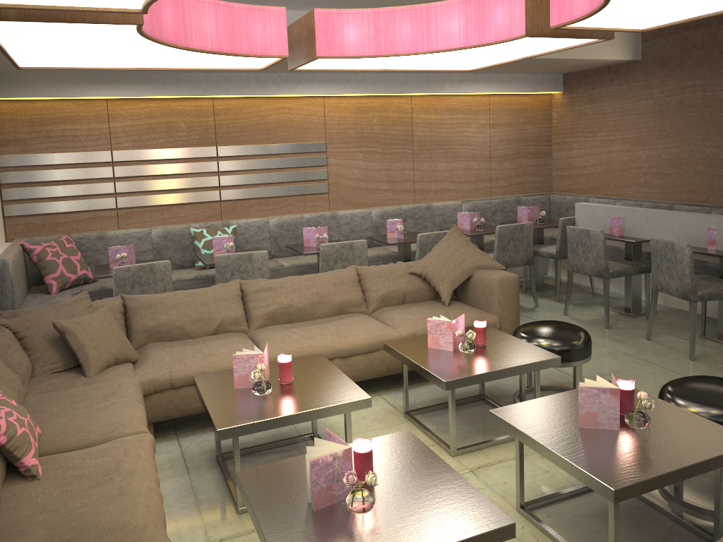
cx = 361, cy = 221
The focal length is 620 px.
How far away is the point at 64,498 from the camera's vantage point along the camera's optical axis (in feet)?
6.63

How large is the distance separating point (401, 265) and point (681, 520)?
2.32 metres

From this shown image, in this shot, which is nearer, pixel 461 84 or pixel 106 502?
pixel 106 502

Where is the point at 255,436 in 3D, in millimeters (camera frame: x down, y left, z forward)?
(1120, 554, 3256)

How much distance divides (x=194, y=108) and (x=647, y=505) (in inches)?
183

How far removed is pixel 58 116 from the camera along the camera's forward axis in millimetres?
5235

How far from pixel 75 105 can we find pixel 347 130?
2.48 meters

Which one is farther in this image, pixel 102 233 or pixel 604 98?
pixel 604 98

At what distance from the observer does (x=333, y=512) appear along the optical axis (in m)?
1.84

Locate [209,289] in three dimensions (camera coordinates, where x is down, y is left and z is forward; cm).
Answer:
(41, 93, 382)

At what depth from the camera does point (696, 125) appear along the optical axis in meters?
5.50

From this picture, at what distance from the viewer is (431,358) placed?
3.11 m

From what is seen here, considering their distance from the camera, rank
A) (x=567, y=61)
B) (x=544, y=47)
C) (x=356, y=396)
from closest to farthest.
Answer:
(x=356, y=396)
(x=544, y=47)
(x=567, y=61)

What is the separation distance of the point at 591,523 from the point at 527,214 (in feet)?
13.0

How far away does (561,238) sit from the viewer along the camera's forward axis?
5.59m

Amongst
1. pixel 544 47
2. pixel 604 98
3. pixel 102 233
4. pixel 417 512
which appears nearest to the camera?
pixel 417 512

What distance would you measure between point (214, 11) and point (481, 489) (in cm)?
233

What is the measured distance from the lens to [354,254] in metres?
4.79

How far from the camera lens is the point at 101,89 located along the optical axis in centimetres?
517

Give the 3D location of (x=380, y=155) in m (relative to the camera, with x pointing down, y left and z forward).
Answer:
(-0.68, -0.19, 6.42)

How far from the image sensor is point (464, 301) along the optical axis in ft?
14.0

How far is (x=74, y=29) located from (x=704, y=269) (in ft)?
15.5
